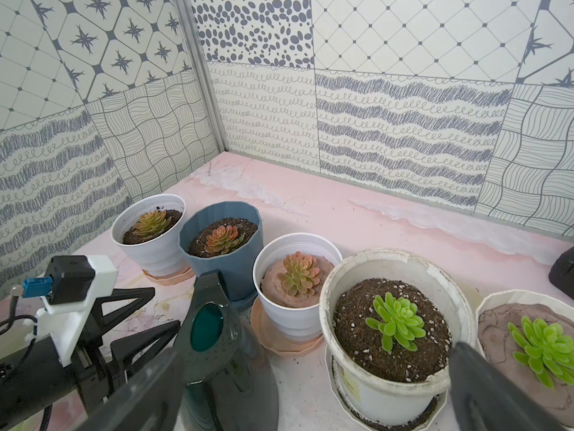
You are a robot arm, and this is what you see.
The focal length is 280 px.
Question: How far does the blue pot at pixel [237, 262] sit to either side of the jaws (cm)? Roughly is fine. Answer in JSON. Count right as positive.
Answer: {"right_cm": -12}

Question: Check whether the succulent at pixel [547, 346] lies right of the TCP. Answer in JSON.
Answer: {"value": true}

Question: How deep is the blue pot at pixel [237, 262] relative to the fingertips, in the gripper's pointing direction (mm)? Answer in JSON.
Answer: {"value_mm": 285}

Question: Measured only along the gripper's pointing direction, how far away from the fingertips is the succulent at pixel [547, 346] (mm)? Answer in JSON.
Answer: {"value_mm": 132}

